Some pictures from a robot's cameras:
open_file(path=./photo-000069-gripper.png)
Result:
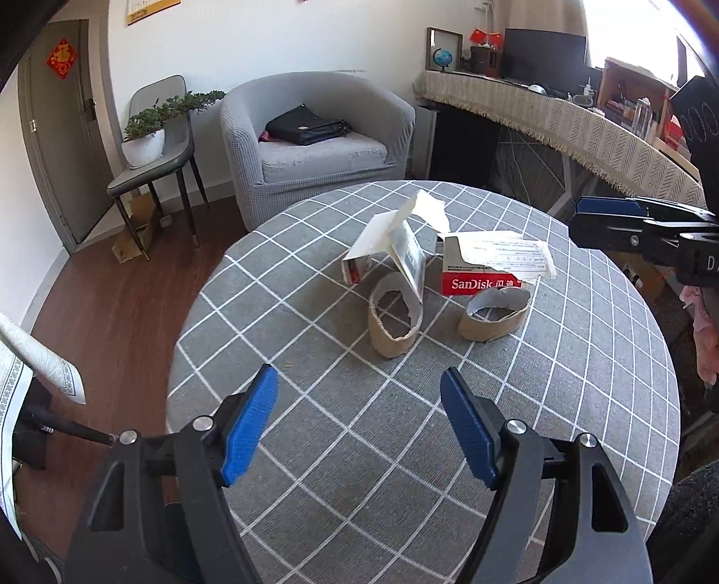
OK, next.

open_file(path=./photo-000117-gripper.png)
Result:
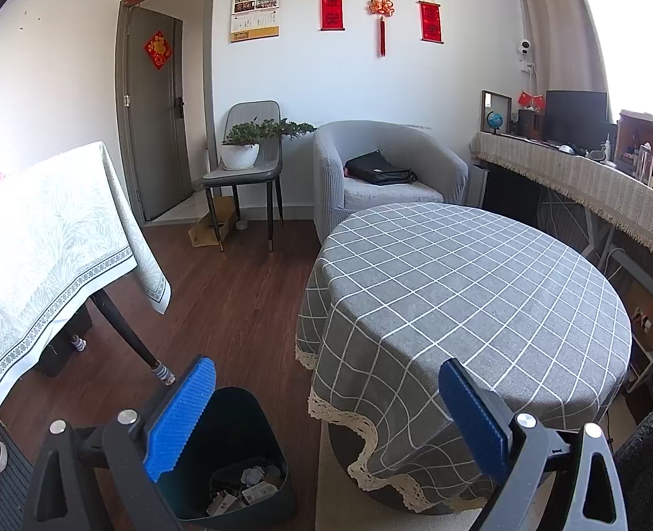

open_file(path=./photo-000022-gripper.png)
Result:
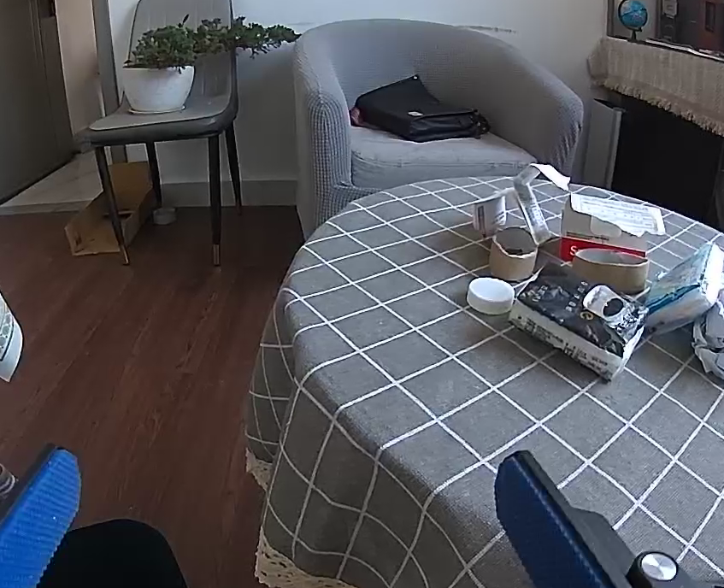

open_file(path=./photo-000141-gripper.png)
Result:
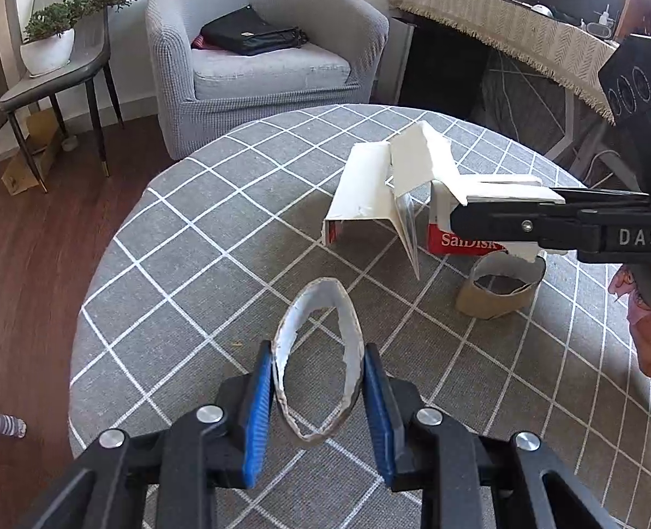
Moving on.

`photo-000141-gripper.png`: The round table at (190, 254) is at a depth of 17.5 cm.
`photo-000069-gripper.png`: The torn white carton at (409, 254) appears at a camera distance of 18.4 cm.
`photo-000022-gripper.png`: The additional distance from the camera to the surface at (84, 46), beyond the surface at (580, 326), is 208.1 cm.
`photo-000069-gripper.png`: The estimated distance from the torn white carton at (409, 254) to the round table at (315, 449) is 13.5 cm.
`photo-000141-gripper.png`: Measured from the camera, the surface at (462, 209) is 14.8 cm away.
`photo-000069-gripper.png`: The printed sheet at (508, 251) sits 16.4 cm from the camera.
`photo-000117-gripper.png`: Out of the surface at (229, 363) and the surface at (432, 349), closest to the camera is the surface at (432, 349).
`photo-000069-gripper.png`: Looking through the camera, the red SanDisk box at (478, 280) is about 19.9 cm away.
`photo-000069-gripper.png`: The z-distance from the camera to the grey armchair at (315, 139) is 97.0 cm.
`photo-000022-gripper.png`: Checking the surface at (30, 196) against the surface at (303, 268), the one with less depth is the surface at (303, 268).
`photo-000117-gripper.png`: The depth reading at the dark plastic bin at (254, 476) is 48.1 cm.
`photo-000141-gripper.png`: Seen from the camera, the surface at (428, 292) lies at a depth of 17.7 cm.
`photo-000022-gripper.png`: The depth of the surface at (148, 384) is 102.8 cm.
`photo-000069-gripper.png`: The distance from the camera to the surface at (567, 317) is 19.0 cm.
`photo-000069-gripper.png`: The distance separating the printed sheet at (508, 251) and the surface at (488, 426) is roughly 13.0 cm.
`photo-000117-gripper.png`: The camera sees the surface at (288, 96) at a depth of 153.0 cm.
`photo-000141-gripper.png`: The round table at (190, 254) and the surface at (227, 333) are 5.4 cm apart.
